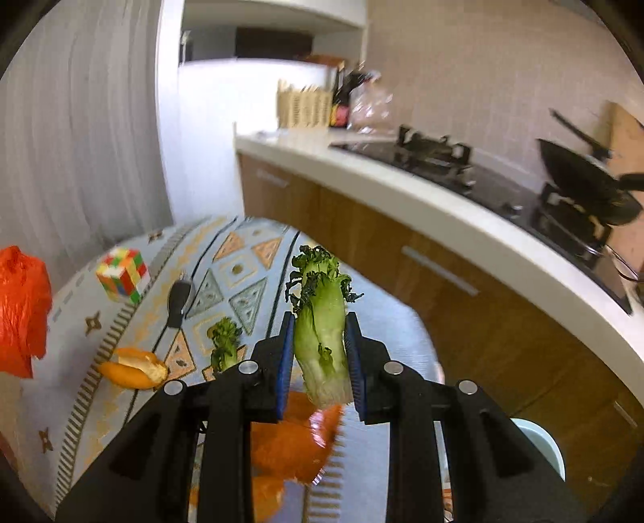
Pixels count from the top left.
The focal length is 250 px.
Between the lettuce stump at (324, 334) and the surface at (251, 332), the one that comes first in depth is the lettuce stump at (324, 334).
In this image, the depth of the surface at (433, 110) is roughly 72.5 cm.
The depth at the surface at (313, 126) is 76.3 cm.
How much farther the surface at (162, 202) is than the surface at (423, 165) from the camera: 42.7 cm.
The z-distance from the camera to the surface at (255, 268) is 33.4 cm.
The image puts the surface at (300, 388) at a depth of 20.9 cm.
